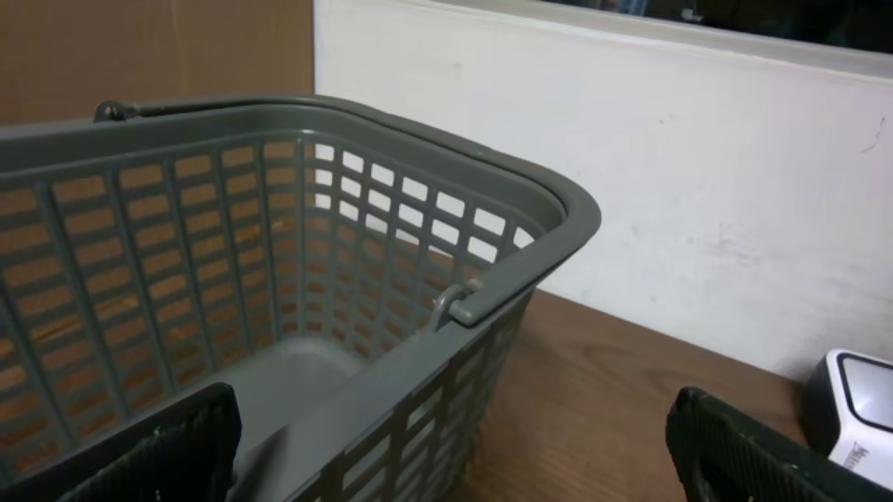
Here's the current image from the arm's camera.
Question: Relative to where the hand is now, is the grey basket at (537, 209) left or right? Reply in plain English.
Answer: To center on the grey basket at (537, 209), the arm must translate right.

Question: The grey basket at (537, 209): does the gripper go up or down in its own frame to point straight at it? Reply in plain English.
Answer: For pointing at the grey basket at (537, 209), the required vertical shift in the end effector's frame is down.

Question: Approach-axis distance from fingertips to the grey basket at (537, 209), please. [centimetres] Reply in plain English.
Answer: Measured along the approach axis, the fingertips are short of the grey basket at (537, 209) by 19.6 centimetres.

